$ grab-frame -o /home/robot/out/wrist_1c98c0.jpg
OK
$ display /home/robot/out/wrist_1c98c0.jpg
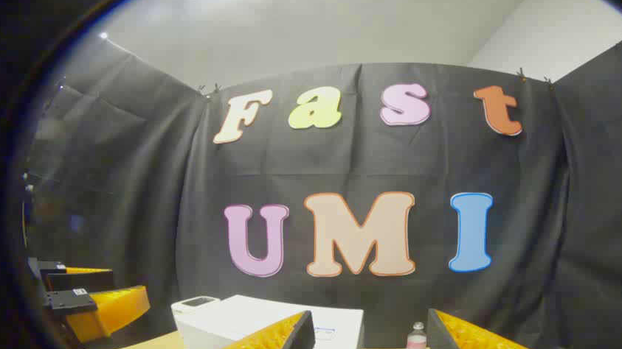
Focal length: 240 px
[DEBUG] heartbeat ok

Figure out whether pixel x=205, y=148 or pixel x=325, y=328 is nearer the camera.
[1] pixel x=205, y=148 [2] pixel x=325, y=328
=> 2
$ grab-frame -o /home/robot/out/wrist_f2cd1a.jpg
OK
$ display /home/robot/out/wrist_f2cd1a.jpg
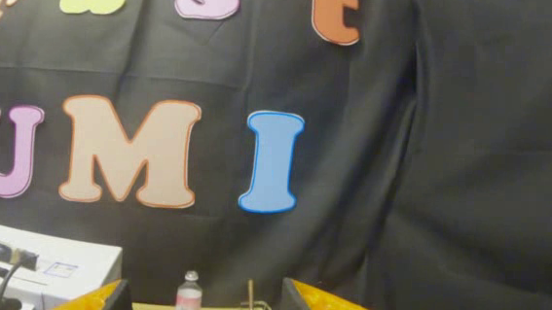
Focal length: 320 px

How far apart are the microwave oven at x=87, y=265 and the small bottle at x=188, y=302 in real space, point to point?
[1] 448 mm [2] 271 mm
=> 2
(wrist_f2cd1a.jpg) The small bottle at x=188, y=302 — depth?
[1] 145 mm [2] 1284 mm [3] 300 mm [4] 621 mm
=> 4
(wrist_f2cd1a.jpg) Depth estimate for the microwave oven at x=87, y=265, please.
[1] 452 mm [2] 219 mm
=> 1
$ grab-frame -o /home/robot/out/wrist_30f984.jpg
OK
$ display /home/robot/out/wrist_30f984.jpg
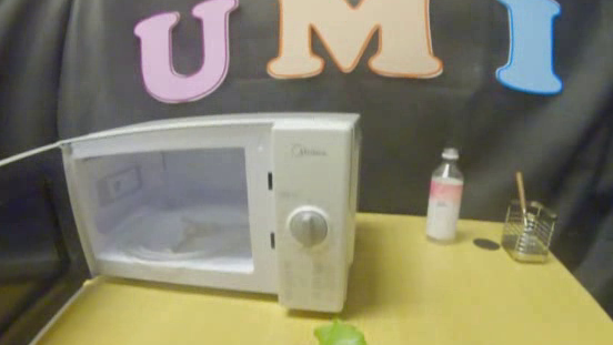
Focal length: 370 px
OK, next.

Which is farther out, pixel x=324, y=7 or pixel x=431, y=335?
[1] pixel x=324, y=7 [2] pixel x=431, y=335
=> 1
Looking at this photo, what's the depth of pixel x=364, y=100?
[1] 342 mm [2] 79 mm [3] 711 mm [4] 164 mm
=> 3
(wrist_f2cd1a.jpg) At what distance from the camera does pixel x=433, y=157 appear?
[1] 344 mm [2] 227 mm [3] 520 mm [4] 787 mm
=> 4
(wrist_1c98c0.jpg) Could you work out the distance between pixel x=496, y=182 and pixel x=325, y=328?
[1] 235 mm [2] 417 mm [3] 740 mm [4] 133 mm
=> 3
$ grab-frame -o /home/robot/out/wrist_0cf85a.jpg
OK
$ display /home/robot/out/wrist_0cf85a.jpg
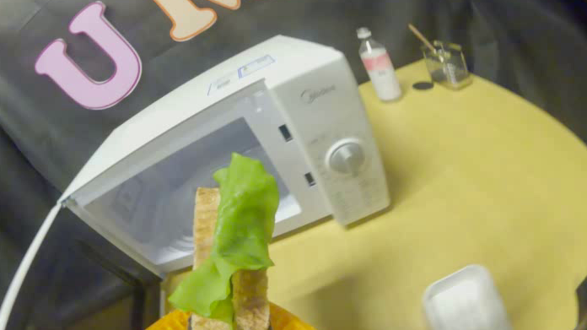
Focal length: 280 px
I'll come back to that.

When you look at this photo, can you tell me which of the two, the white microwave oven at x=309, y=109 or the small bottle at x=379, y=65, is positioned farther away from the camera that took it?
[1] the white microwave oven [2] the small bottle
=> 2
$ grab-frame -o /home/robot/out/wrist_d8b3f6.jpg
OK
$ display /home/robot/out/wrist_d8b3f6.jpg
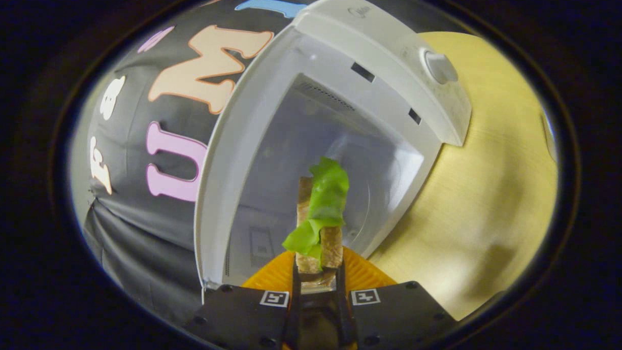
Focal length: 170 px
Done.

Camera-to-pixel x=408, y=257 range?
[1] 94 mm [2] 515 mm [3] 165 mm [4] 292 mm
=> 3
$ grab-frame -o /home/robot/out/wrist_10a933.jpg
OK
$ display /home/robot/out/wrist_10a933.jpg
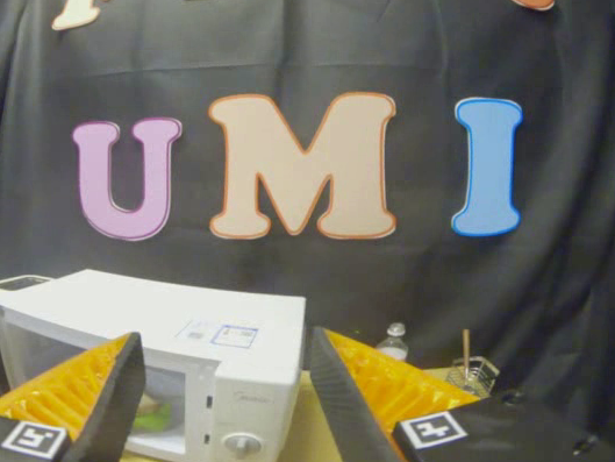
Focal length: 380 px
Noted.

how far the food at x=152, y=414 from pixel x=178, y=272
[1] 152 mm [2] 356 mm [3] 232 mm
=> 2
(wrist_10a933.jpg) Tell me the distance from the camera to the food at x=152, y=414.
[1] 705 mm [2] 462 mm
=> 2
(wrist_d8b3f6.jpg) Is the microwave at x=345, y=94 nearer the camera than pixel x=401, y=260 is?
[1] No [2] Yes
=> 2
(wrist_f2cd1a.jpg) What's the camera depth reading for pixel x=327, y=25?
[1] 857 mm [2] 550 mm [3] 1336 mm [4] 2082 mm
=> 1
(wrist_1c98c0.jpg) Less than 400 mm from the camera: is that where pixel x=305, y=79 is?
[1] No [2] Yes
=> 1
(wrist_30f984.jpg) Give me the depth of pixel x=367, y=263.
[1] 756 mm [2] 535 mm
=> 2
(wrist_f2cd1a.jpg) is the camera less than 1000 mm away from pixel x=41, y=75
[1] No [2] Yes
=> 2
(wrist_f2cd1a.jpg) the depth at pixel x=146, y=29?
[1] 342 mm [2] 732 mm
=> 2
